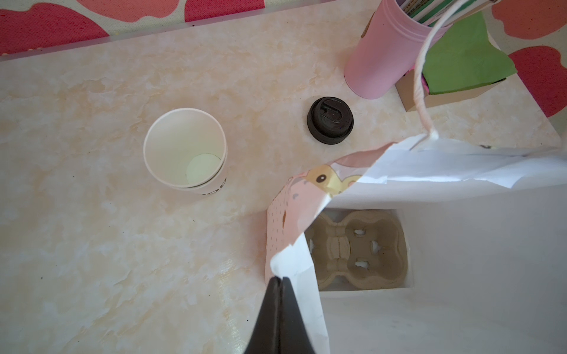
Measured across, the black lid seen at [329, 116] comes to 8.6 centimetres.
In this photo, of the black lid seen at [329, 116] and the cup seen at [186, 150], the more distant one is the black lid.
